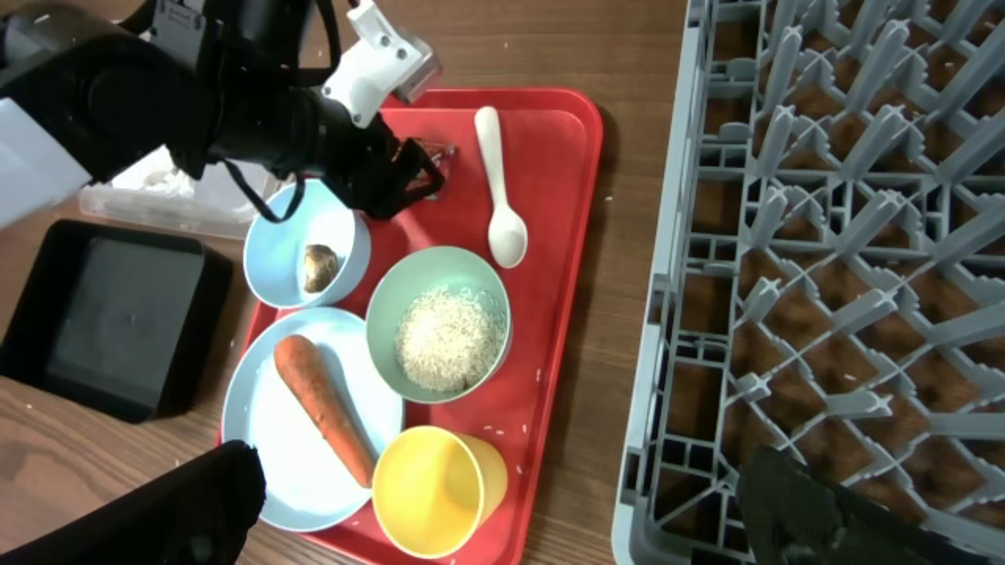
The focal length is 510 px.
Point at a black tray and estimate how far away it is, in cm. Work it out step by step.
Location: (116, 314)
Edges: (85, 403), (148, 233)
Span in pixels = sqrt((148 - 85)^2 + (403 - 233)^2) = 181 px
Real span ≈ 19.4 cm
Distance from the camera = focal length * real span / span in pixels = 510 * 19.4 / 181 = 54.7 cm
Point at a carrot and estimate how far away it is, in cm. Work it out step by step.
Location: (299, 355)
Edges: (286, 338), (359, 484)
Span in pixels = sqrt((359 - 286)^2 + (484 - 338)^2) = 163 px
Real span ≈ 13.5 cm
Distance from the camera = focal length * real span / span in pixels = 510 * 13.5 / 163 = 42.2 cm
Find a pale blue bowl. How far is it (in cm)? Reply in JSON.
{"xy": [325, 225], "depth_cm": 46.9}
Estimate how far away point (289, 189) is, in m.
0.454
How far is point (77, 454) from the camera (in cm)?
52.9
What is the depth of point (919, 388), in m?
0.303
